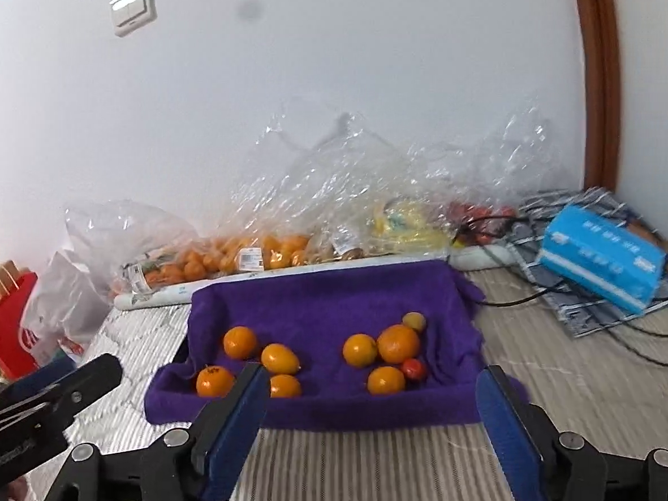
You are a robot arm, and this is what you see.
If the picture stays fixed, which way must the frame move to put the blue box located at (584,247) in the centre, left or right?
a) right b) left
a
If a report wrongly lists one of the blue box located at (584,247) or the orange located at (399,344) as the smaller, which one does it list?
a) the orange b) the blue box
b
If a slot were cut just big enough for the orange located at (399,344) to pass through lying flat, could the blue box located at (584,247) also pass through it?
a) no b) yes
a
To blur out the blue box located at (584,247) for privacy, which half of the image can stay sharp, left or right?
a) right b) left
b
